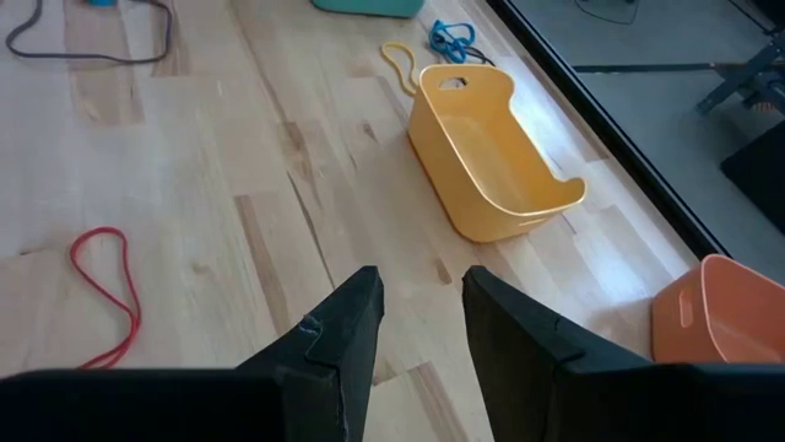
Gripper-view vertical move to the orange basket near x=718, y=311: Down.
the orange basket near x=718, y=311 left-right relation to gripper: Right.
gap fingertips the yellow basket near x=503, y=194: 26.9 cm.
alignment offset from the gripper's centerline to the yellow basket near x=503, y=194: Right 9.0 cm and down 5.2 cm.
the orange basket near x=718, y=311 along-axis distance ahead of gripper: 19.7 cm.
